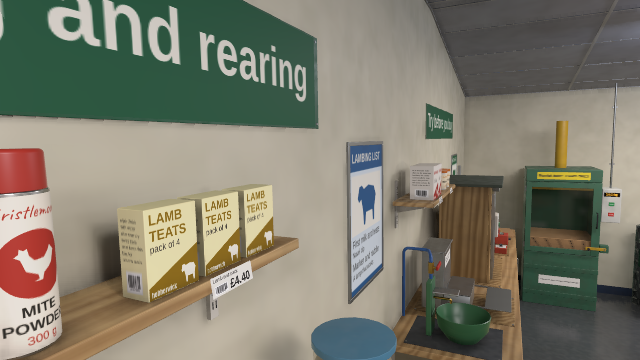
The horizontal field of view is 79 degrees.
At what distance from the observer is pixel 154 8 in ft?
2.177

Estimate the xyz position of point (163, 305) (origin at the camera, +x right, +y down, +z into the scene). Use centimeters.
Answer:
(-20.0, 16.0, 50.1)

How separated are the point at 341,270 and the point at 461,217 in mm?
1658

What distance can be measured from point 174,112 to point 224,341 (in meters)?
0.504

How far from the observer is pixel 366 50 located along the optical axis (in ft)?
5.425

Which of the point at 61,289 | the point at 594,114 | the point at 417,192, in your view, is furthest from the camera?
the point at 594,114

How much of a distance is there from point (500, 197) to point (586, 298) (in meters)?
1.495

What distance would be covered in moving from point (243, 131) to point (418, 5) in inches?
82.33

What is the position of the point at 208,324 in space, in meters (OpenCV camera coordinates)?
(-0.231, 0.300, 0.814)

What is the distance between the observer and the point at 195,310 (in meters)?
0.779

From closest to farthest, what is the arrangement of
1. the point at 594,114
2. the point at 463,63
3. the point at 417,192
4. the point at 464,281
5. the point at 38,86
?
the point at 38,86
the point at 417,192
the point at 464,281
the point at 463,63
the point at 594,114

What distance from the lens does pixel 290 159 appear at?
1102mm

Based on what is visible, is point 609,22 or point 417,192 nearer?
point 417,192

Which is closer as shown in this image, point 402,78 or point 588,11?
point 402,78

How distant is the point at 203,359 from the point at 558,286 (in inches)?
186.71

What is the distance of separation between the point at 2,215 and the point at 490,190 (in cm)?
279.4

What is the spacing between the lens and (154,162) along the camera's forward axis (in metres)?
0.679

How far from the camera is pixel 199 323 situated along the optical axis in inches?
31.10

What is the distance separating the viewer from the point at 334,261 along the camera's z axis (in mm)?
1405

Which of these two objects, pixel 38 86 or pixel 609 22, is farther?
pixel 609 22

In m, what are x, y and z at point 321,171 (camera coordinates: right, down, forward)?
(0.005, -0.028, 1.287)

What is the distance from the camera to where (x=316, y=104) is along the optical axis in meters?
1.229

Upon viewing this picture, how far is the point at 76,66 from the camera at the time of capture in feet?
1.795
